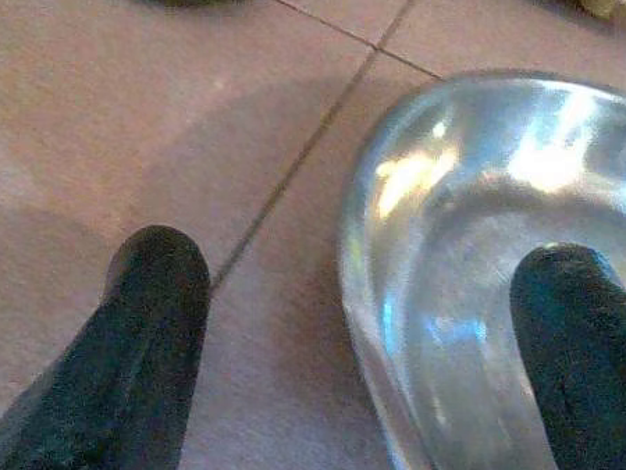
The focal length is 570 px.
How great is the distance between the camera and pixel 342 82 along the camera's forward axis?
0.662ft

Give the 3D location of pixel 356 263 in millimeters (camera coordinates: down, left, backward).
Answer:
(5, -7, -92)

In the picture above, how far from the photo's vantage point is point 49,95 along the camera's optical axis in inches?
6.24

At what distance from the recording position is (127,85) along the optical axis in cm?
17.0

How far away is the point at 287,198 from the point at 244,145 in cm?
2.3

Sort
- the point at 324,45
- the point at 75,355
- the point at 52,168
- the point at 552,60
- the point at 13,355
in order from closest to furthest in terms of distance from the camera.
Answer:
the point at 75,355 < the point at 13,355 < the point at 52,168 < the point at 324,45 < the point at 552,60

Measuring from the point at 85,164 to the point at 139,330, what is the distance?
8.9cm

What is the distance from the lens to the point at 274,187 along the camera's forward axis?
0.159 m

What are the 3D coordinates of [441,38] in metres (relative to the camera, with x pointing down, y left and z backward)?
(-0.084, -0.055, -0.241)

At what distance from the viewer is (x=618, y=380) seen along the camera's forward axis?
0.223 feet

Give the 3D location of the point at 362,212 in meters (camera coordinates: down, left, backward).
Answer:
(-0.004, -0.009, -0.102)

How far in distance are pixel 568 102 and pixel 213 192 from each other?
11.0 centimetres

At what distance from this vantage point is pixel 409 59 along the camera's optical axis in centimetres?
22.4

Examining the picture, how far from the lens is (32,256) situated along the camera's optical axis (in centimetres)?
12.5

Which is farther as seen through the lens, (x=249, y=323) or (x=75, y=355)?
(x=249, y=323)

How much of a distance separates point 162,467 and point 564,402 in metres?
0.058

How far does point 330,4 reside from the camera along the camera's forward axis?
231mm

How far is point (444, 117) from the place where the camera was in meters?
0.149

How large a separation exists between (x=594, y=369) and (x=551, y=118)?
0.381ft

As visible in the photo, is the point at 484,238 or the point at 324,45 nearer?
the point at 484,238

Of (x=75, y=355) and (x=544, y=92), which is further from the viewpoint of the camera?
(x=544, y=92)

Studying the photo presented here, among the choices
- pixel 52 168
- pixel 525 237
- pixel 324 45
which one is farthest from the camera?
pixel 324 45

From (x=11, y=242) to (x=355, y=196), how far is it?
0.257ft
